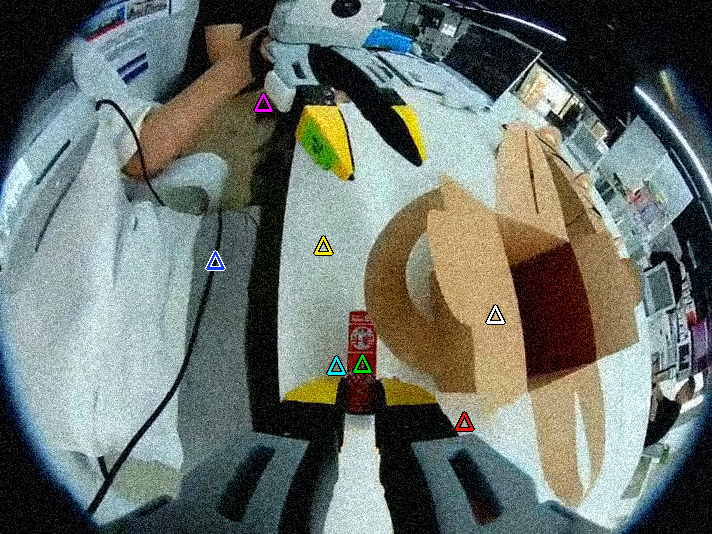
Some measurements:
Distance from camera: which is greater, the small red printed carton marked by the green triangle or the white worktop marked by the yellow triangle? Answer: The white worktop is the more distant one.
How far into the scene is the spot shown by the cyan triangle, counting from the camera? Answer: Estimated at 14.1cm.
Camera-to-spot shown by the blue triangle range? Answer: Roughly 25.5cm.
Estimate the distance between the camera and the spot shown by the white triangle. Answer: Depth: 7.3cm.
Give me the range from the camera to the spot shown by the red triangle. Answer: The depth is 13.7cm.
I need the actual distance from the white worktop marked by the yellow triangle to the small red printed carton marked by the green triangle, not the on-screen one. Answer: The distance is about 9.6cm.
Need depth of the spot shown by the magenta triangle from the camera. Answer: Roughly 55.8cm from the viewpoint.
